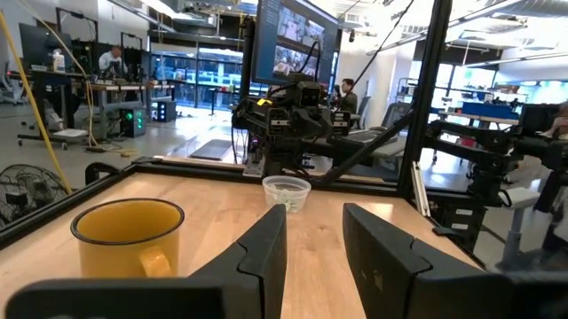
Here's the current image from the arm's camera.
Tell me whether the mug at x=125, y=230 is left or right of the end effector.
left
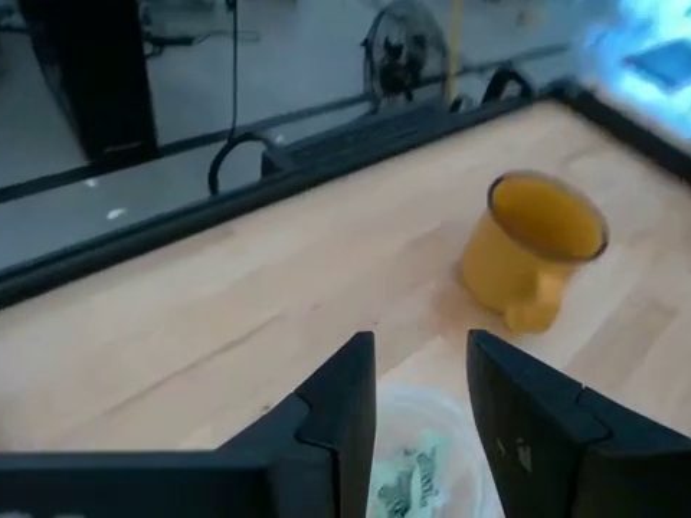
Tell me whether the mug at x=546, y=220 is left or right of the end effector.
right
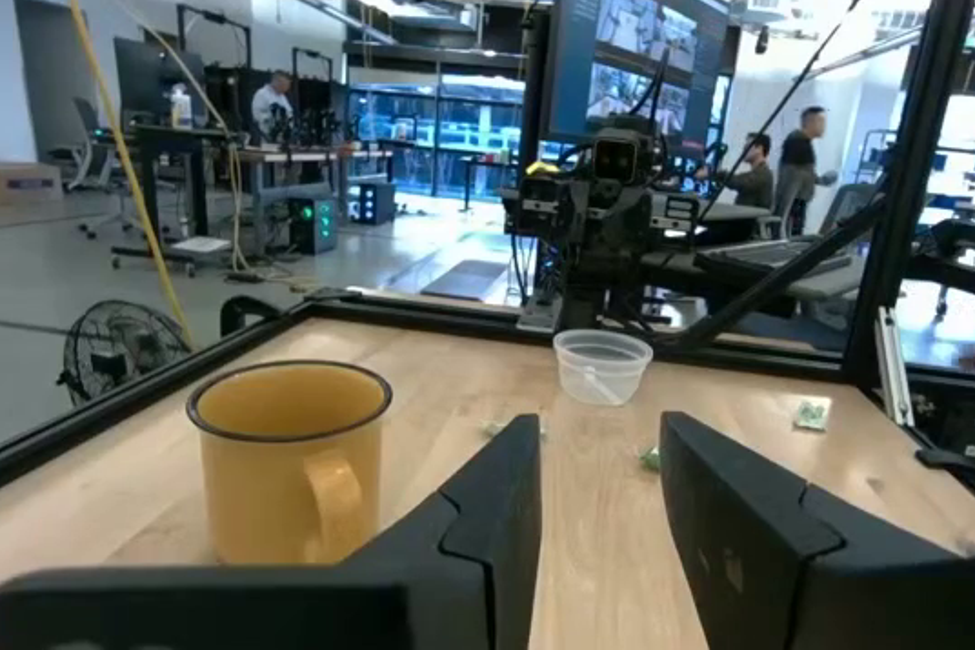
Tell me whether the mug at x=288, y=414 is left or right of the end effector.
left
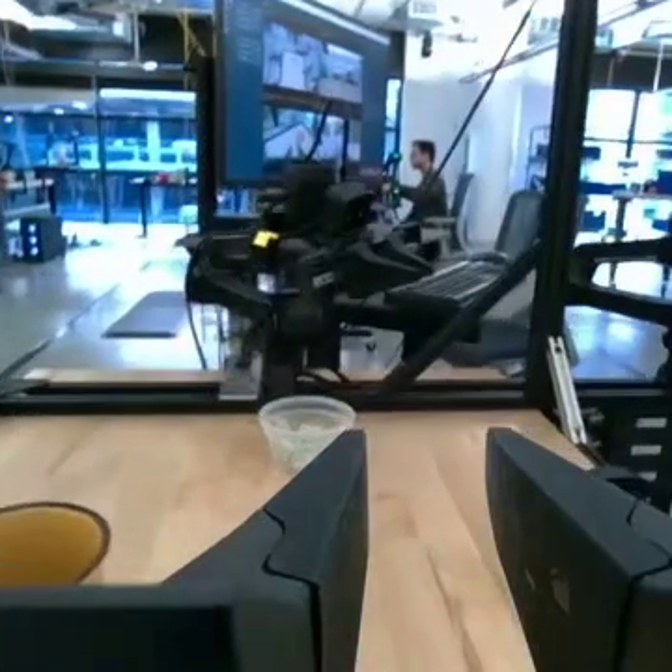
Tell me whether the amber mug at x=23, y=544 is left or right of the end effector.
left
